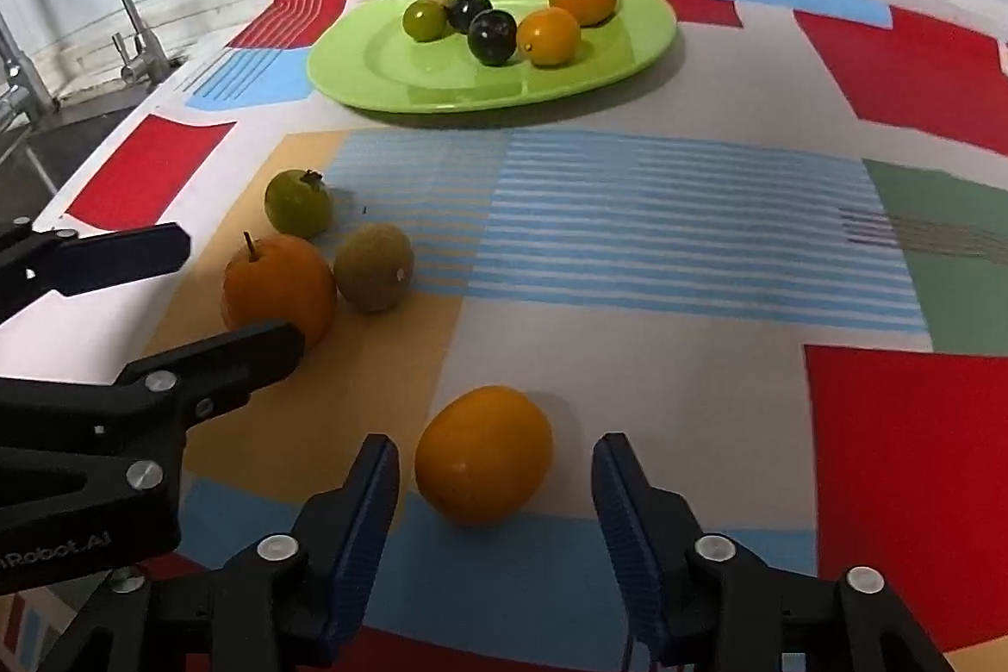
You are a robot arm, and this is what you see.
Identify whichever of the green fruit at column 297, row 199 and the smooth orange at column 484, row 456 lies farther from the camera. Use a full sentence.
Of the green fruit at column 297, row 199 and the smooth orange at column 484, row 456, the one with the larger depth is the green fruit.
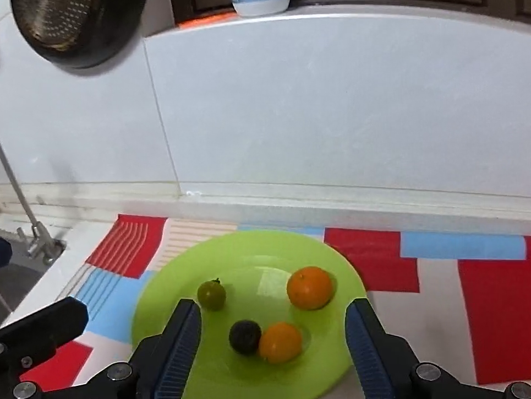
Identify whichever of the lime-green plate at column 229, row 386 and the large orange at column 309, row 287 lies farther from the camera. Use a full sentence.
Of the lime-green plate at column 229, row 386 and the large orange at column 309, row 287, the one with the larger depth is the large orange.
